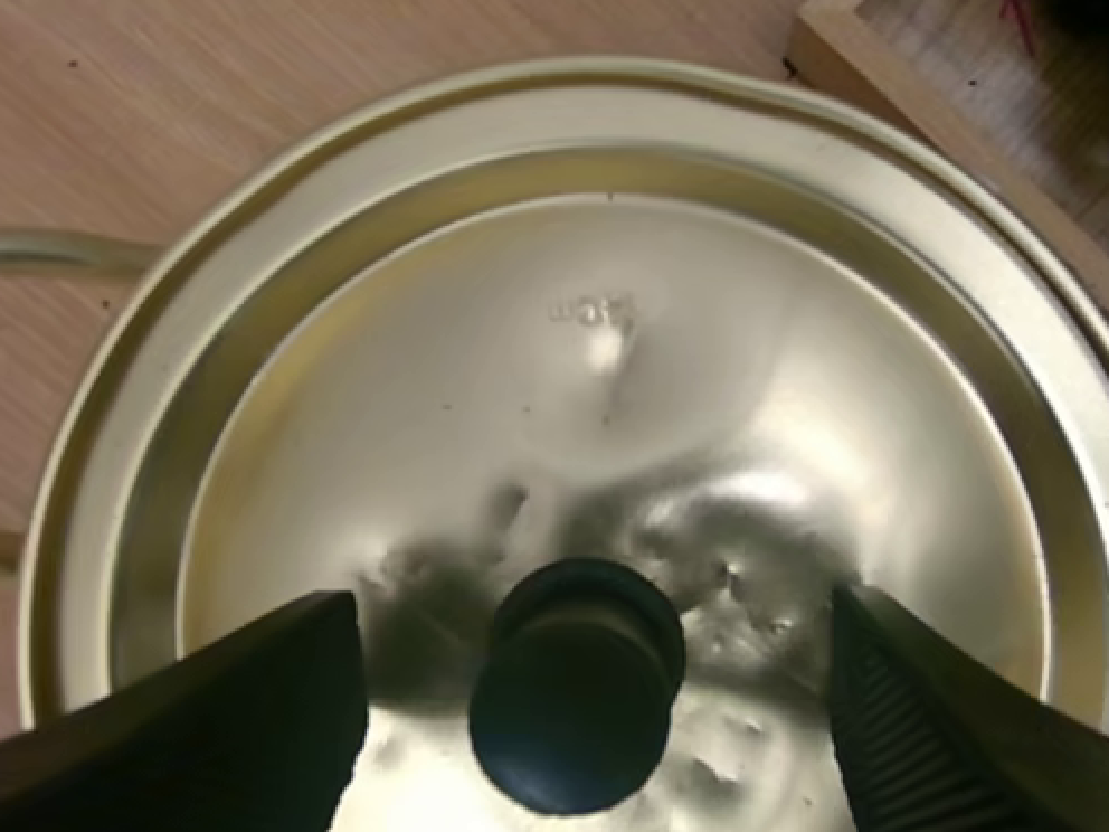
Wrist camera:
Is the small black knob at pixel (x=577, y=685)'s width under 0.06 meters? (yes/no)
yes
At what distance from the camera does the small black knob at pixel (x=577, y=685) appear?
I'd estimate 10.6 centimeters.
